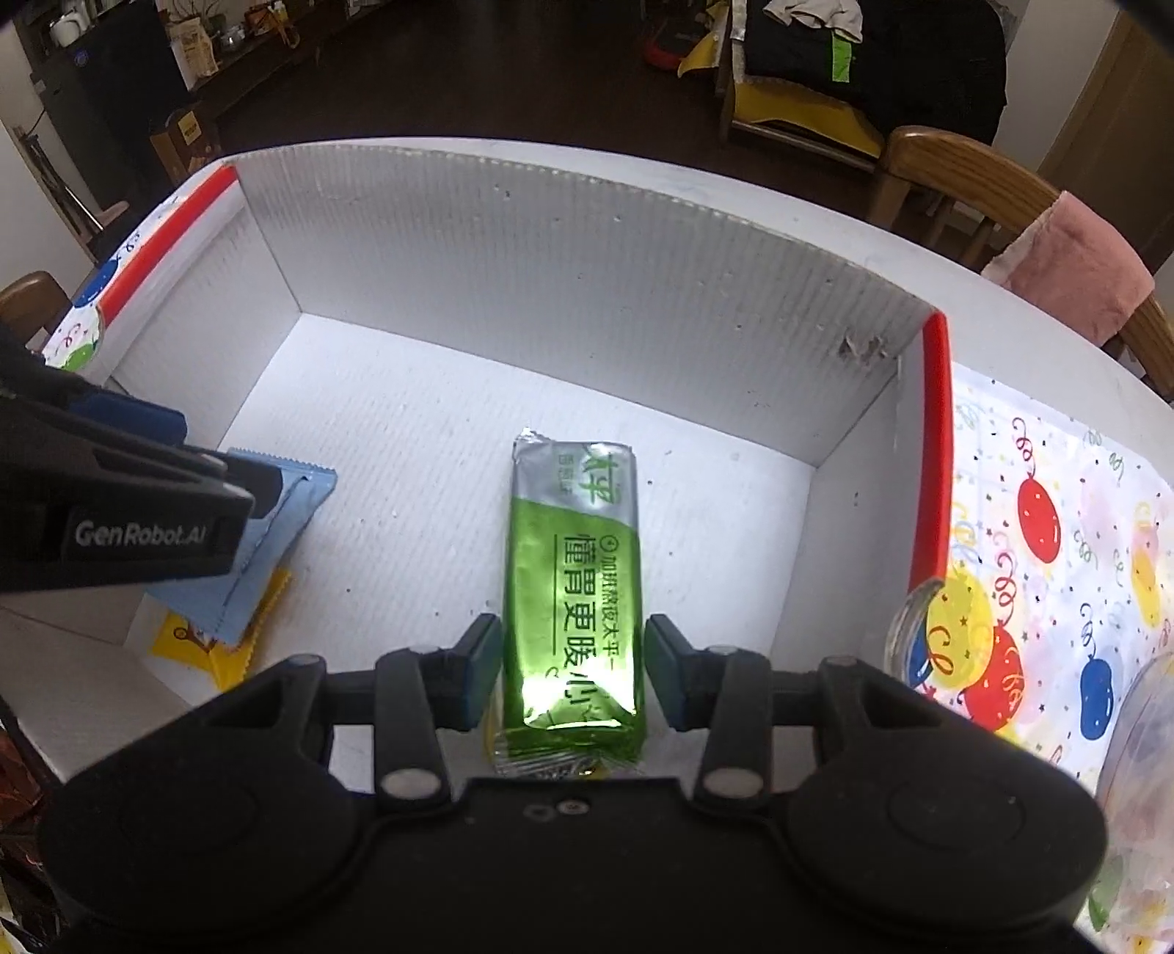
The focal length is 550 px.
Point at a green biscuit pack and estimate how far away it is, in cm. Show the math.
Location: (577, 588)
Opposite edges: (505, 600), (640, 600)
Size in pixels = 640 - 505 = 135 px
Real size ≈ 4.4 cm
Distance from the camera = focal length * real size / size in pixels = 550 * 4.4 / 135 = 17.9 cm
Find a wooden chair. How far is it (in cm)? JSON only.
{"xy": [969, 184], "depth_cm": 37.9}
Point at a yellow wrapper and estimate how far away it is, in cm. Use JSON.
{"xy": [213, 646], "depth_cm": 17.1}
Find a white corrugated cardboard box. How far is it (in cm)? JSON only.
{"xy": [558, 243], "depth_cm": 17.2}
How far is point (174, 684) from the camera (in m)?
0.181
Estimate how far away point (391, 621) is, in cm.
19.9
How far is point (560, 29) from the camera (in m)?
1.969
